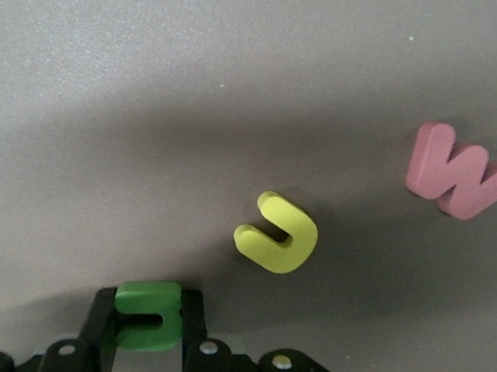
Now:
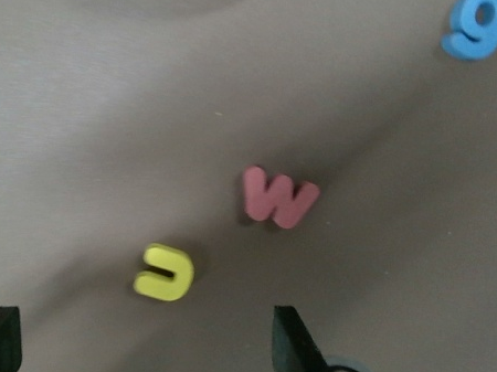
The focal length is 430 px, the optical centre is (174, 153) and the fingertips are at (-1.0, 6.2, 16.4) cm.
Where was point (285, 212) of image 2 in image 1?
[465, 197]
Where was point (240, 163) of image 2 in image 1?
[419, 116]
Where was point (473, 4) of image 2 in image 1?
out of view
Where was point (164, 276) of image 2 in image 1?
[273, 238]
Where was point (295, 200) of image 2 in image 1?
[483, 184]
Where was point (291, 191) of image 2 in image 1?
[481, 170]
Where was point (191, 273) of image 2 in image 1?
[313, 242]
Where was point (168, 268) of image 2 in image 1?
[283, 228]
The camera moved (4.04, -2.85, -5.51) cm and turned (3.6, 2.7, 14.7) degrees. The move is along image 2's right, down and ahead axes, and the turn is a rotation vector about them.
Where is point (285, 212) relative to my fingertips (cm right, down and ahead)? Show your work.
In image 1: (465, 197)
Lens distortion: small
Without the rotation = (465, 197) rotated by (-3.6, -2.7, -14.7) degrees = (442, 151)
Shift in x = 442 - 285 = 157 px
Pixels from centre = 442 - 174 = 268 px
Depth = (focal length · move right - pixels from centre · move ahead) / shift = (430 · 4.04 - 268 · (-5.51)) / 157 = (1737.2 - (-1476.68)) / 157 = 3213.88 / 157 = 20.5 cm
Right of the camera = (x - centre x) · depth / focal length = (285 - 174) · 20.5 / 430 = 5.3 cm
Down from the camera = (y - centre y) · depth / focal length = (212 - 153) · 20.5 / 430 = 2.8 cm
Offset = (right, down, depth) - fingertips = (5.3, 2.8, 20.5) - (-1.0, 6.2, 16.4) = (6.3, -3.4, 4.1) cm
Between the fingers? no
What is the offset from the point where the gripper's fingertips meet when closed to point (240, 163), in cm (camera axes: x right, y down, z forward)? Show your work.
In image 1: (419, 116)
Lens distortion: small
Without the rotation = (419, 116) rotated by (-3.6, -2.7, -14.7) degrees = (378, 87)
Shift in x = 378 - 240 = 138 px
Pixels from centre = 378 - 174 = 204 px
Depth = (focal length · move right - pixels from centre · move ahead) / shift = (430 · 4.04 - 204 · (-5.51)) / 138 = (1737.2 - (-1124.04)) / 138 = 2861.24 / 138 = 20.7 cm
Right of the camera = (x - centre x) · depth / focal length = (240 - 174) · 20.7 / 430 = 3.2 cm
Down from the camera = (y - centre y) · depth / focal length = (163 - 153) · 20.7 / 430 = 0.5 cm
Offset = (right, down, depth) - fingertips = (3.2, 0.5, 20.7) - (-1.0, 6.2, 16.4) = (4.2, -5.7, 4.3) cm
Between the fingers? no
